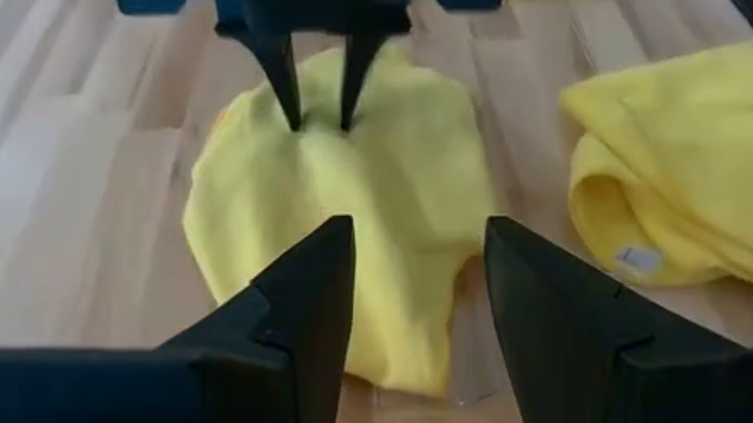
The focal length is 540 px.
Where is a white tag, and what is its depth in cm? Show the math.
Position in the image: (643, 259)
Opposite edges: (616, 260), (661, 260)
Size in pixels = 661 - 616 = 45 px
Physical size: about 2.3 cm
Depth = focal length * physical size / size in pixels = 540 * 2.3 / 45 = 27.6 cm
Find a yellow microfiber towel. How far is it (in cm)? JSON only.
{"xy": [720, 181], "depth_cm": 31.5}
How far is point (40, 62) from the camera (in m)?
0.459
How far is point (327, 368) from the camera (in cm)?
7.5
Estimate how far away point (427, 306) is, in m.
0.252
